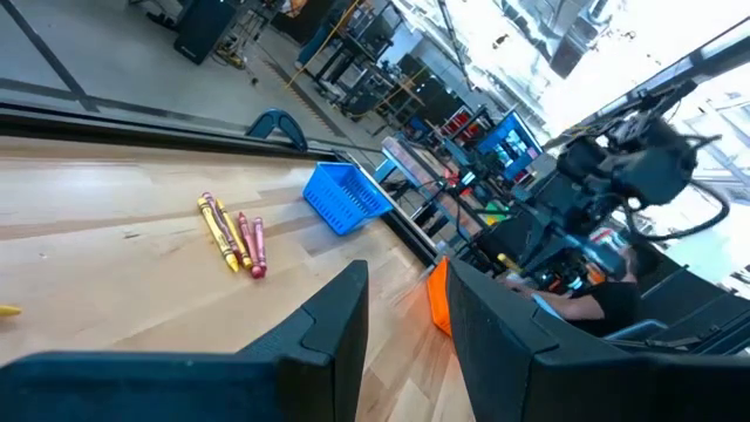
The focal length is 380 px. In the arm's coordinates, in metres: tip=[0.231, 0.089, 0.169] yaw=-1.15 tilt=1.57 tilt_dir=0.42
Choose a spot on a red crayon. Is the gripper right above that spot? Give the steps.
Red crayon: at (256, 270)
Going straight down, the gripper lands: below the image
Error right in the image ≈ -0.016 m
Error up in the image ≈ 0.228 m
Image right, in the arm's axes = (cos(yaw), sin(yaw)) = (cos(-1.15), sin(-1.15)) = (0.408, -0.913)
Image up, in the arm's axes = (-sin(yaw), cos(yaw)) = (0.913, 0.408)
Move = error right × image right + error up × image up = -0.016 × (0.408, -0.913) + 0.228 × (0.913, 0.408) = (0.202, 0.108) m
Goal = tip + move = (0.231, 0.089) + (0.202, 0.108) = (0.433, 0.197) m
Distance to move = √(0.202² + 0.108²) = 0.229 m
Lined up (within 0.02 m)? 0.229 ≥ 0.02, so no
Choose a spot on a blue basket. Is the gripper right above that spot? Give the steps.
Blue basket: at (342, 195)
Going straight down, the gripper lands: below the image
Error right in the image ≈ 0.024 m
Error up in the image ≈ 0.426 m
Image right, in the arm's axes = (cos(yaw), sin(yaw)) = (cos(-1.15), sin(-1.15)) = (0.408, -0.913)
Image up, in the arm's axes = (-sin(yaw), cos(yaw)) = (0.913, 0.408)
Move = error right × image right + error up × image up = 0.024 × (0.408, -0.913) + 0.426 × (0.913, 0.408) = (0.399, 0.152) m
Goal = tip + move = (0.231, 0.089) + (0.399, 0.152) = (0.630, 0.241) m
Distance to move = √(0.399² + 0.152²) = 0.427 m
Lined up (within 0.02 m)? 0.427 ≥ 0.02, so no
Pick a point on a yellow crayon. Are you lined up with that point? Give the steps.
Yellow crayon: at (204, 205)
Going straight down, the gripper lands: below the image
Error right in the image ≈ -0.095 m
Error up in the image ≈ 0.260 m
Image right, in the arm's axes = (cos(yaw), sin(yaw)) = (cos(-1.15), sin(-1.15)) = (0.408, -0.913)
Image up, in the arm's axes = (-sin(yaw), cos(yaw)) = (0.913, 0.408)
Move = error right × image right + error up × image up = -0.095 × (0.408, -0.913) + 0.260 × (0.913, 0.408) = (0.199, 0.193) m
Goal = tip + move = (0.231, 0.089) + (0.199, 0.193) = (0.430, 0.282) m
Distance to move = √(0.199² + 0.193²) = 0.277 m
Lined up (within 0.02 m)? 0.277 ≥ 0.02, so no
